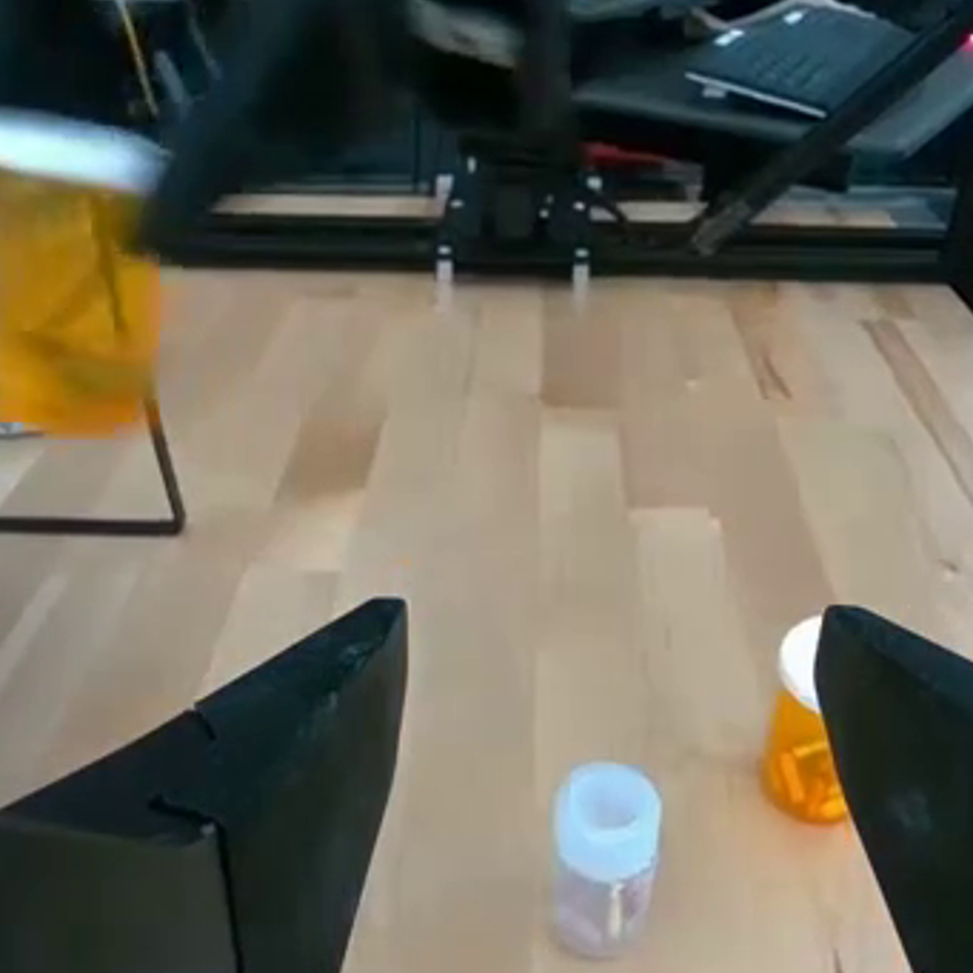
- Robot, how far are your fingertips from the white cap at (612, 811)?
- Roughly 0.186 m.
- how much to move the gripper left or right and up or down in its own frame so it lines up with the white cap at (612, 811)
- 0.013 m right, 0.130 m down.
